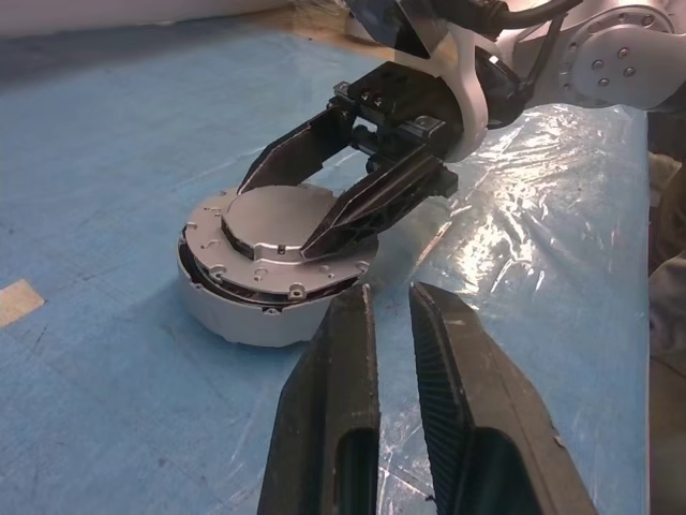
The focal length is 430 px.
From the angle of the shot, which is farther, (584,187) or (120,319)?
(584,187)

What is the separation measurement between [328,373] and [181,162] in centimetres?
30.5

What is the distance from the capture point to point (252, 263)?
0.180 metres

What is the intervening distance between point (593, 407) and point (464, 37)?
0.570ft

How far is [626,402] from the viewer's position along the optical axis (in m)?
0.192

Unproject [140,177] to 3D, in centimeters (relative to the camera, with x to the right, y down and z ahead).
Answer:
(-14.9, -6.1, 30.6)

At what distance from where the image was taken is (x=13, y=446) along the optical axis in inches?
6.04

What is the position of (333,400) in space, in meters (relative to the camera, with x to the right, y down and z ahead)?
(-0.002, 0.021, 0.063)

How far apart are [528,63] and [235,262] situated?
0.614 feet

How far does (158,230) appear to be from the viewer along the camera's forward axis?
10.18 inches

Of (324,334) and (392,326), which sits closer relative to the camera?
(324,334)

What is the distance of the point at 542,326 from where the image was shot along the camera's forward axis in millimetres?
224

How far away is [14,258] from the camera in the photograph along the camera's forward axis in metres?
0.230

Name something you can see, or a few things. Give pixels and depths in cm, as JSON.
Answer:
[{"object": "motor housing", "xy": [245, 319], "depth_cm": 17.4}]

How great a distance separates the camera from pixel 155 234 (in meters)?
0.255

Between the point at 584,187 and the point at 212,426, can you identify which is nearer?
the point at 212,426

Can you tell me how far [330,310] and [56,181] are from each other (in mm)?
294

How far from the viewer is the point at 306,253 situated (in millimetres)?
179
